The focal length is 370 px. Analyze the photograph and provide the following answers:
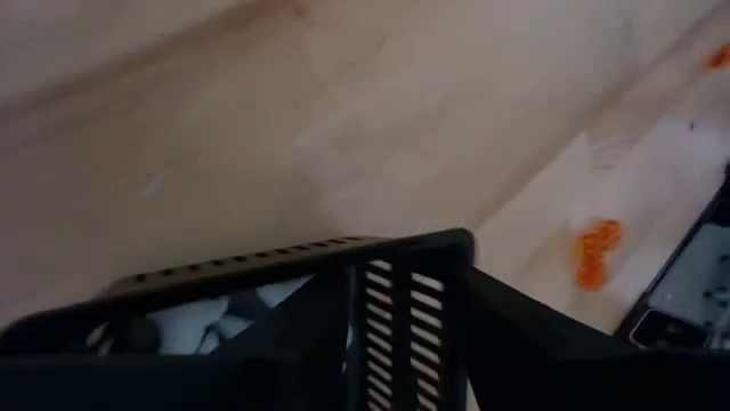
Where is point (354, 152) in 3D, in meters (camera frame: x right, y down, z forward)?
(-0.005, -0.023, 0.150)

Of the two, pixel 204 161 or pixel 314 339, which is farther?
pixel 204 161

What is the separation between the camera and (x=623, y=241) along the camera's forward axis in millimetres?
299

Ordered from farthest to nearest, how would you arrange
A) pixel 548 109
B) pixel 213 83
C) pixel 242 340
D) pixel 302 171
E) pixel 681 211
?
pixel 681 211, pixel 548 109, pixel 302 171, pixel 213 83, pixel 242 340

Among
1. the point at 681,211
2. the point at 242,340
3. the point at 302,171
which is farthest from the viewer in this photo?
the point at 681,211

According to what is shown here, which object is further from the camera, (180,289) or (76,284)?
(76,284)

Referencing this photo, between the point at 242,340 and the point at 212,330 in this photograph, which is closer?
the point at 242,340

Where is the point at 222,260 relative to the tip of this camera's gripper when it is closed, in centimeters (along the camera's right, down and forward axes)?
(-5.9, -0.2, 1.4)

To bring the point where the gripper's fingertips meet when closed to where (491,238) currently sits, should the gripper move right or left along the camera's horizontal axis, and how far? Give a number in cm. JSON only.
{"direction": "right", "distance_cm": 5.9}

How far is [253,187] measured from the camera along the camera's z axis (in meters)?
0.131

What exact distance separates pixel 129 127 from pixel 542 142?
0.671 ft

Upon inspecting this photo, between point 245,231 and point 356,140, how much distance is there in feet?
0.182

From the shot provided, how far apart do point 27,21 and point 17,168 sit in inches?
1.48

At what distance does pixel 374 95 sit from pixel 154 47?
0.256ft

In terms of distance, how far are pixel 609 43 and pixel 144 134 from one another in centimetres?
26.9

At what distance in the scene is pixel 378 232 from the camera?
0.537ft

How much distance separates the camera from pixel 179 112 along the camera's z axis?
0.374 feet

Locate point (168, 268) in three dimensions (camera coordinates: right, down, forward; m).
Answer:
(-0.065, 0.020, 0.120)

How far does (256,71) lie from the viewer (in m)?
0.124

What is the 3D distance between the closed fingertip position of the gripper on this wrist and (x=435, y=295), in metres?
0.015

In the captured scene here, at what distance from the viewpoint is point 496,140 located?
0.637ft

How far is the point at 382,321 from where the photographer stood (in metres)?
0.135

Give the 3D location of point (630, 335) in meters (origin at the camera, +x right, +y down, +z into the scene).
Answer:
(0.224, 0.108, 0.311)

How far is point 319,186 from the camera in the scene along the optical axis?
145 mm

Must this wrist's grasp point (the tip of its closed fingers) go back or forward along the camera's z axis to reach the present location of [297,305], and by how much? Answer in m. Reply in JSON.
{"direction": "back", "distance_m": 0.038}

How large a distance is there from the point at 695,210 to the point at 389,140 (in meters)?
0.396

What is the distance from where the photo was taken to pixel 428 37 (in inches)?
6.26
